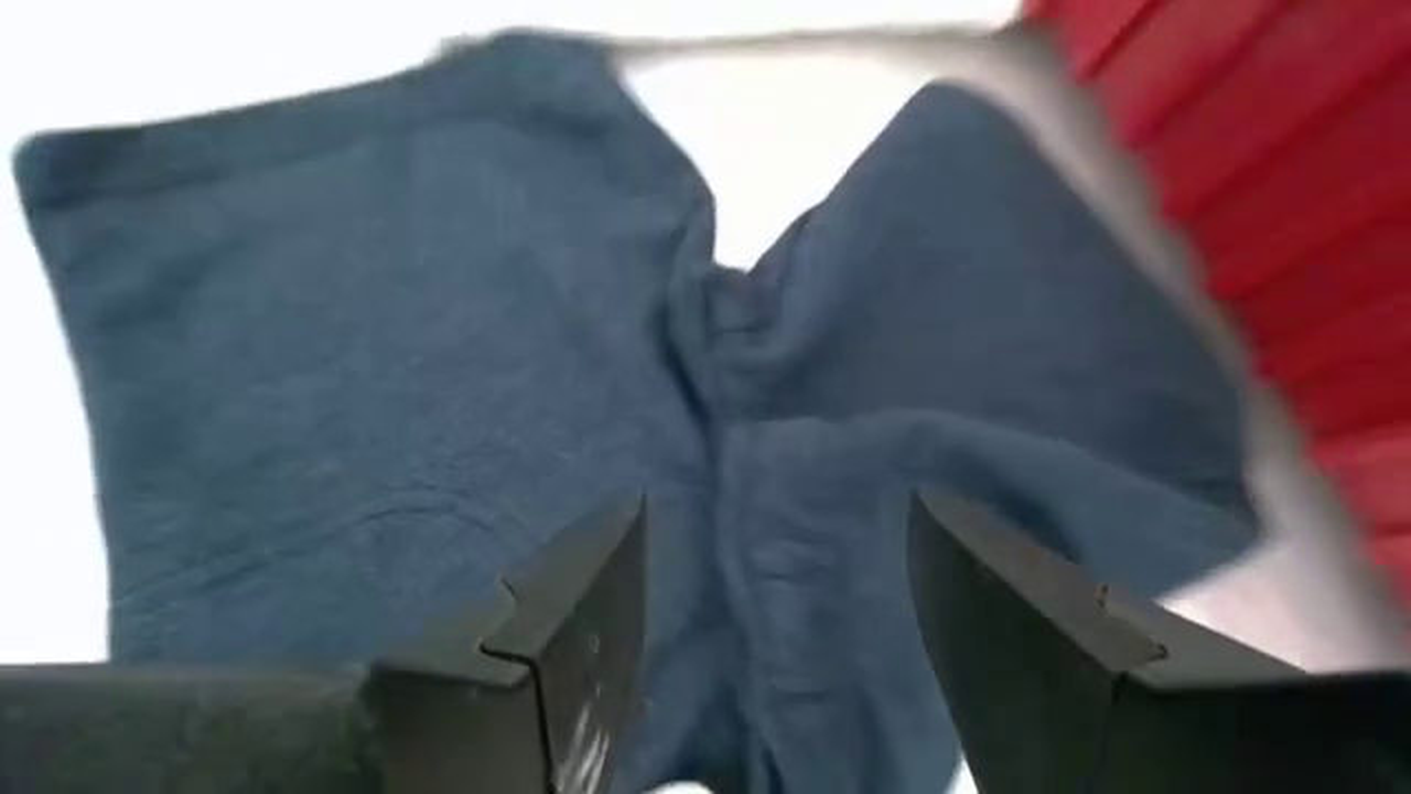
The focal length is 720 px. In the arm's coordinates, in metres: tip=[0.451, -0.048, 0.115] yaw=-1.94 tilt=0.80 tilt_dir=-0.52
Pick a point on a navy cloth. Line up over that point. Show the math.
Navy cloth: pixel (419, 338)
Where the gripper would land: (691, 613)
Offset right in the picture ≈ -0.085 m
Offset up in the picture ≈ 0.079 m
Picture right, in the arm's axes = (cos(yaw), sin(yaw)) = (cos(-1.94), sin(-1.94)) = (-0.361, -0.933)
Picture up, in the arm's axes = (-sin(yaw), cos(yaw)) = (0.933, -0.361)
Move = offset right · picture right + offset up · picture up = -0.085 · (-0.361, -0.933) + 0.079 · (0.933, -0.361) = (0.104, 0.051) m
Target = tip + move = (0.451, -0.048) + (0.104, 0.051) = (0.555, 0.003) m
Distance to move = √(0.104² + 0.051²) = 0.116 m
Already lined up (within 0.02 m)? 0.116 ≥ 0.02, so no
